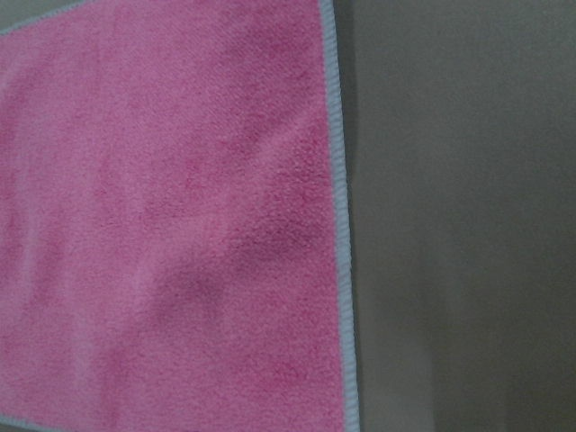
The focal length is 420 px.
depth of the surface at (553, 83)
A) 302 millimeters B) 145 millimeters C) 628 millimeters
B) 145 millimeters
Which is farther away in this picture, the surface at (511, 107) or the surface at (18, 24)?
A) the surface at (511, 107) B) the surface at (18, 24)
B) the surface at (18, 24)
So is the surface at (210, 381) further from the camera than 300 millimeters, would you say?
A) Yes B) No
B) No
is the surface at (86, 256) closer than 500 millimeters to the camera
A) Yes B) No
A) Yes
